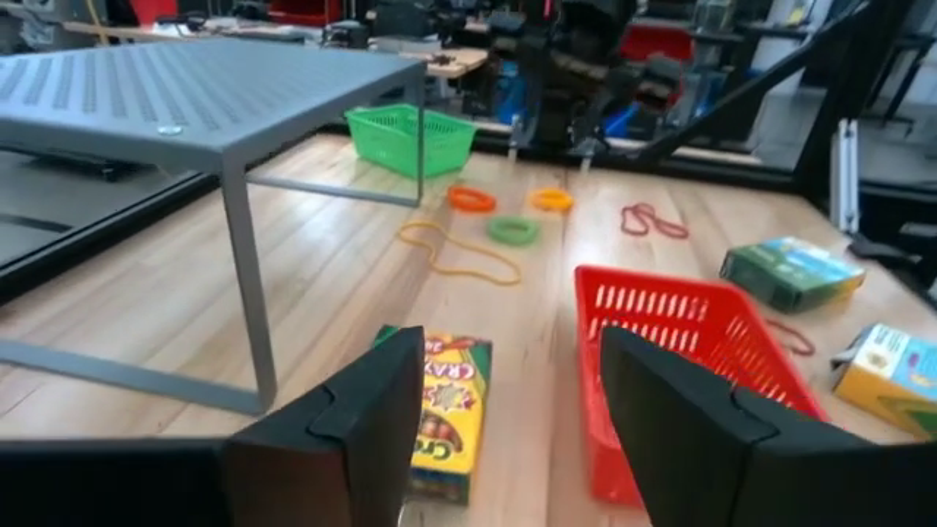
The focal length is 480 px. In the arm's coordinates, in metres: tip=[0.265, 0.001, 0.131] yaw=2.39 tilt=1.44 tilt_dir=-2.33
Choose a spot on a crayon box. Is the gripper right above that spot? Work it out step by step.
Crayon box: at (445, 417)
Going straight down, the gripper lands: below the picture
Gap right in the picture ≈ -0.017 m
Gap up in the picture ≈ 0.093 m
Picture right, in the arm's axes = (cos(yaw), sin(yaw)) = (cos(2.39), sin(2.39)) = (-0.731, 0.683)
Picture up, in the arm's axes = (-sin(yaw), cos(yaw)) = (-0.683, -0.731)
Move = gap right × picture right + gap up × picture up = -0.017 × (-0.731, 0.683) + 0.093 × (-0.683, -0.731) = (-0.051, -0.080) m
Target = tip + move = (0.265, 0.001) + (-0.051, -0.080) = (0.214, -0.079) m
Length of the move = √((-0.051)² + (-0.080)²) = 0.095 m
Lined up (within 0.02 m)? 0.095 ≥ 0.02, so no
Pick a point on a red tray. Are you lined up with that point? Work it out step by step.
Red tray: at (685, 316)
Going straight down, the gripper lands: below the picture
Gap right in the picture ≈ 0.144 m
Gap up in the picture ≈ 0.187 m
Picture right, in the arm's axes = (cos(yaw), sin(yaw)) = (cos(2.39), sin(2.39)) = (-0.731, 0.683)
Picture up, in the arm's axes = (-sin(yaw), cos(yaw)) = (-0.683, -0.731)
Move = gap right × picture right + gap up × picture up = 0.144 × (-0.731, 0.683) + 0.187 × (-0.683, -0.731) = (-0.233, -0.038) m
Target = tip + move = (0.265, 0.001) + (-0.233, -0.038) = (0.032, -0.037) m
Length of the move = √((-0.233)² + (-0.038)²) = 0.236 m
Lined up (within 0.02 m)? 0.236 ≥ 0.02, so no
